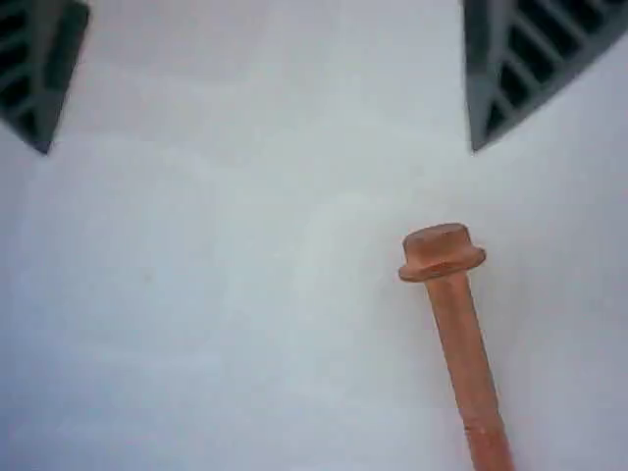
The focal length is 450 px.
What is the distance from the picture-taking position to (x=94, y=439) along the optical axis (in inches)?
8.59

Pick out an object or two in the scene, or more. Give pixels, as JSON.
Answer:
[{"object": "bolt", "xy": [463, 343]}]

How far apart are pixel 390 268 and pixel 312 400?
0.253 feet

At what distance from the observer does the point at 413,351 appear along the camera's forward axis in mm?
227

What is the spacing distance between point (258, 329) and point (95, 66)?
15.7 cm

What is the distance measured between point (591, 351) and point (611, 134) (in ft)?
0.374

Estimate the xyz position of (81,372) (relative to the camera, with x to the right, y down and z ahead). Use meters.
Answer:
(-0.109, 0.070, 0.220)

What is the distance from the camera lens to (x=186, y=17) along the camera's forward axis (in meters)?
0.231

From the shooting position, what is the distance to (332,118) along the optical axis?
0.232 meters

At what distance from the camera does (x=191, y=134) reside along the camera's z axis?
22.9cm

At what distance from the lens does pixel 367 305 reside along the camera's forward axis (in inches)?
8.96

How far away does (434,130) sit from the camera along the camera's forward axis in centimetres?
23.4

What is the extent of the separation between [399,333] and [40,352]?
0.178 meters

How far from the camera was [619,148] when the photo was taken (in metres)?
0.236

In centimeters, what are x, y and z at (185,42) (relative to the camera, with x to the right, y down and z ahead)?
(-6.0, -9.6, 23.1)
